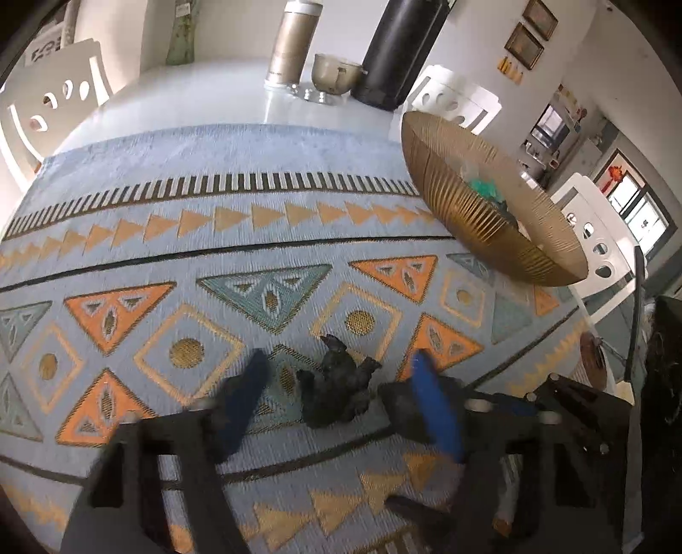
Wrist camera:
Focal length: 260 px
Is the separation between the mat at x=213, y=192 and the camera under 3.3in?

No

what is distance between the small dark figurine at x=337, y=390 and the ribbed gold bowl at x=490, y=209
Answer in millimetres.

That's roughly 144mm.

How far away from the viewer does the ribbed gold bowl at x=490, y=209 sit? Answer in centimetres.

Somewhere near 14.6cm.

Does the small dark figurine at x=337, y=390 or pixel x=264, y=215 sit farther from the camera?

The farther one is pixel x=264, y=215.

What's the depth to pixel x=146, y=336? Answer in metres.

Roughly 0.108m.

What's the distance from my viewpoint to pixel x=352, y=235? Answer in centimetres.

Somewhere near 19.4cm.

